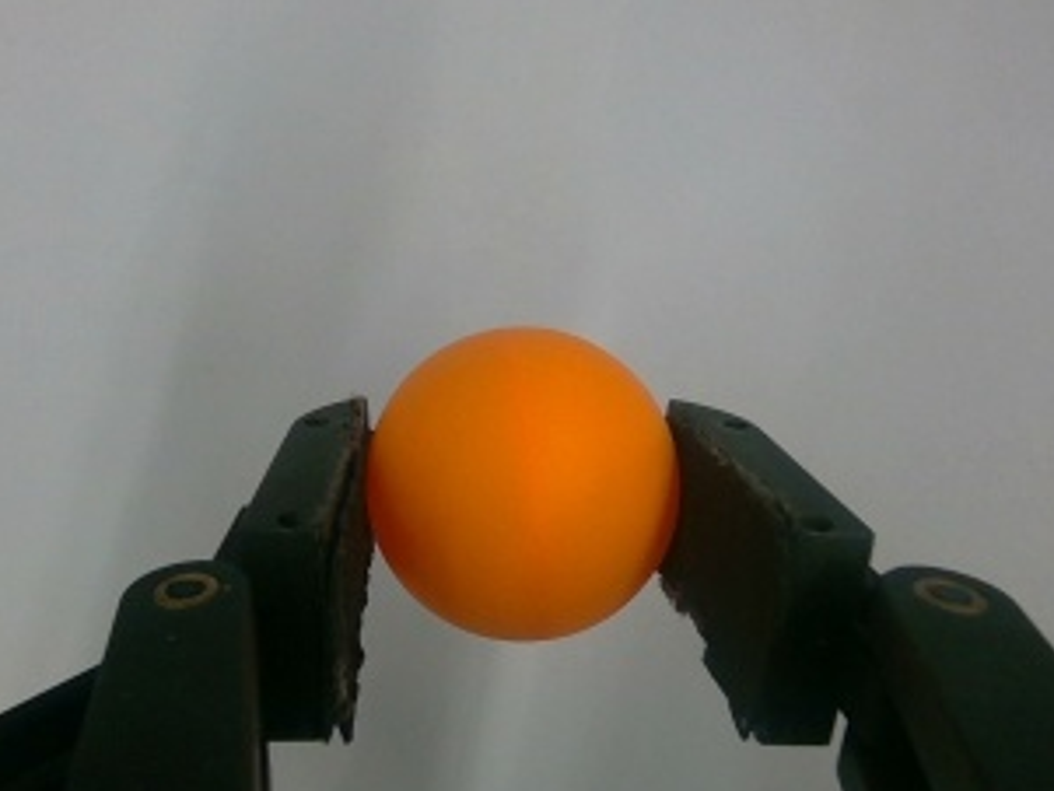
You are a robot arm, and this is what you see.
Q1. What's the orange ball's width? (in millimetres) Use a full sentence.
A1. The real-world width of the orange ball is close to 35 mm.

